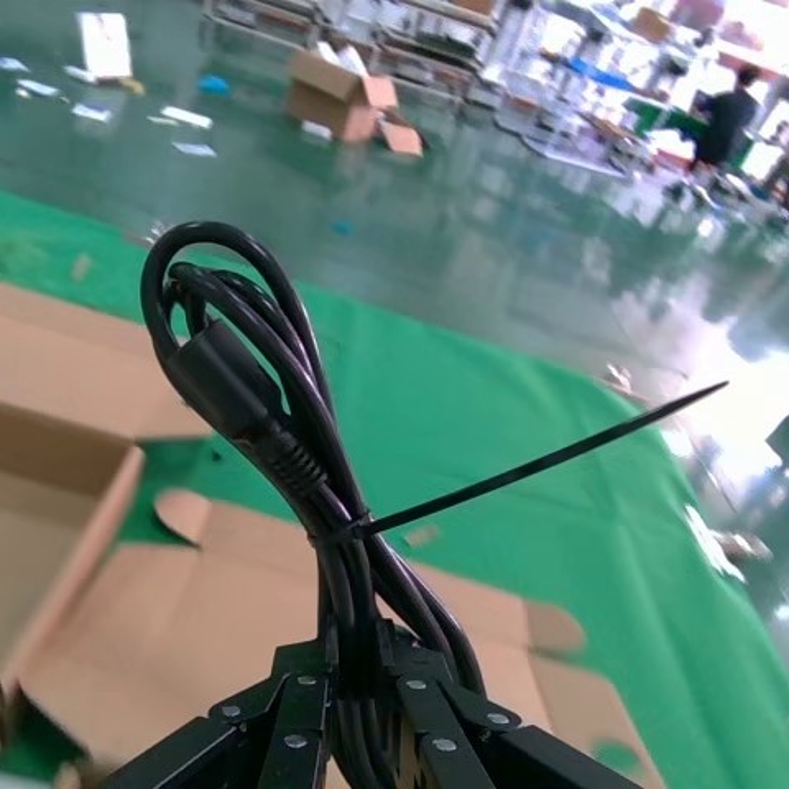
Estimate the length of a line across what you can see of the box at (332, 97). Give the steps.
Physical size ≈ 58.0 cm
Endpoints: (291, 84), (378, 113)
Size in the image = √((378 - 291)² + (113 - 84)²) = 92 px
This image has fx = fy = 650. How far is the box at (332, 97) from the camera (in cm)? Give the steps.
Depth = focal length × physical size / size in the image = 650 × 58.0 / 92 = 409.8 cm
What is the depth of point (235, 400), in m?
0.14
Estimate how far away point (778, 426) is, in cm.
285.8
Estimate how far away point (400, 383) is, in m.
0.67
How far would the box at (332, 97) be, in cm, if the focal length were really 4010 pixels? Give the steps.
Depth = focal length × physical size / size in the image = 4010 × 58.0 / 92 = 2528.0 cm
